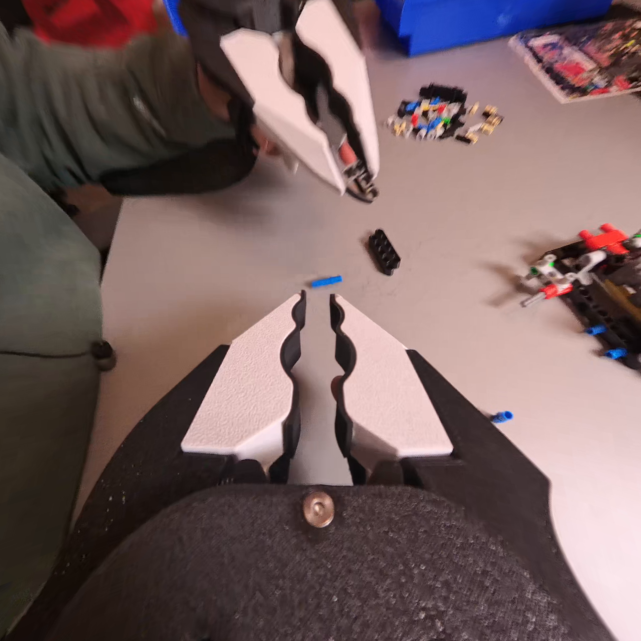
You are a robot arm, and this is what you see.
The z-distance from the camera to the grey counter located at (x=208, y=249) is 0.250 meters.
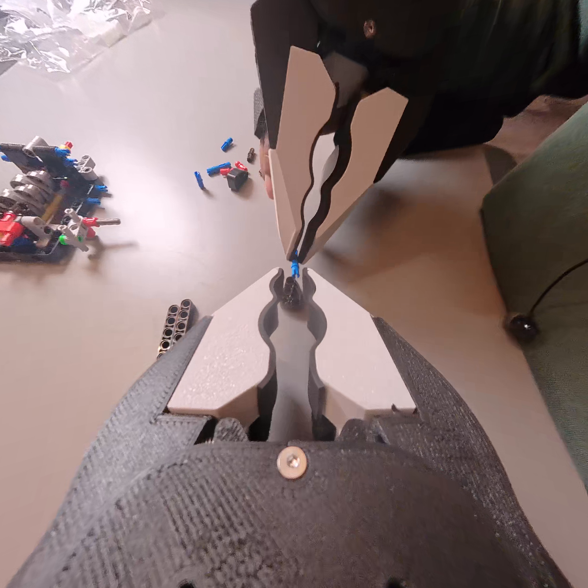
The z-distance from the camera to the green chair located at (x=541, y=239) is 0.170 meters.
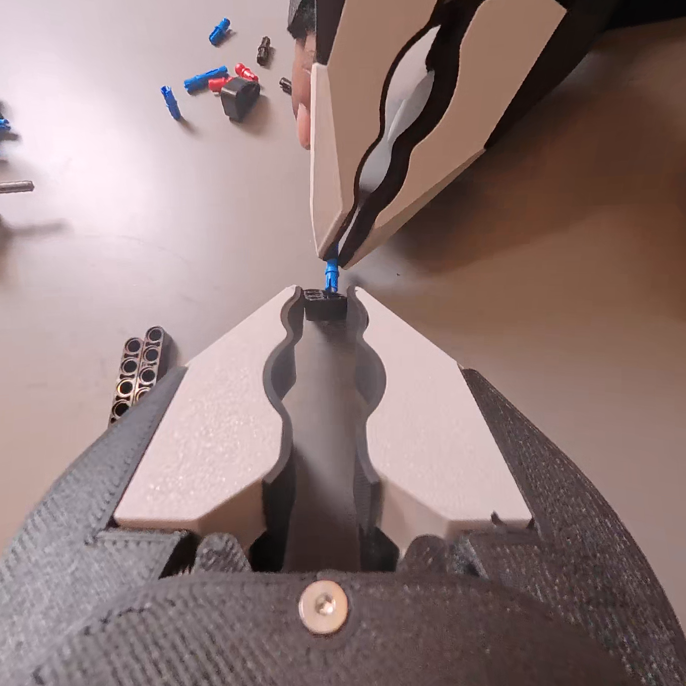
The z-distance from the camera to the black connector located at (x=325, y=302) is 0.146 meters.
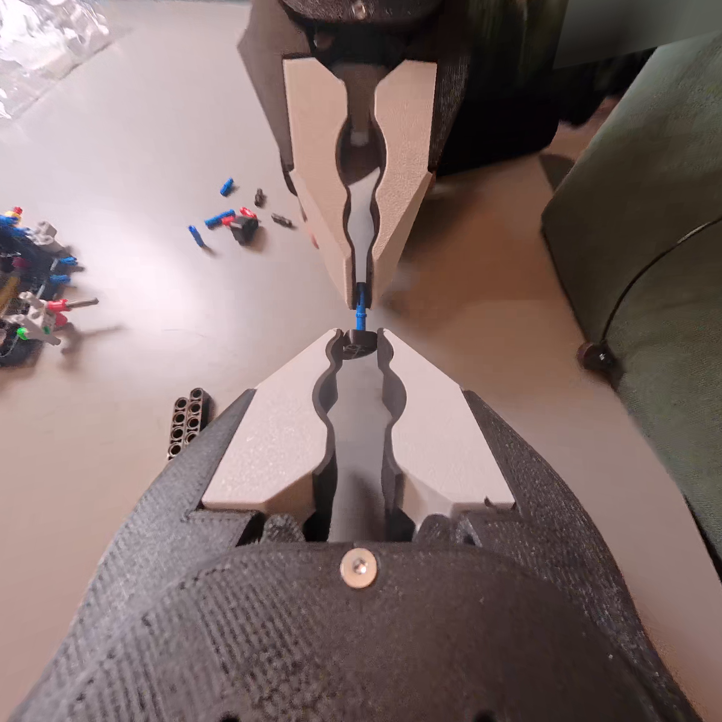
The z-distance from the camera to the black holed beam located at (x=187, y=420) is 0.157 meters.
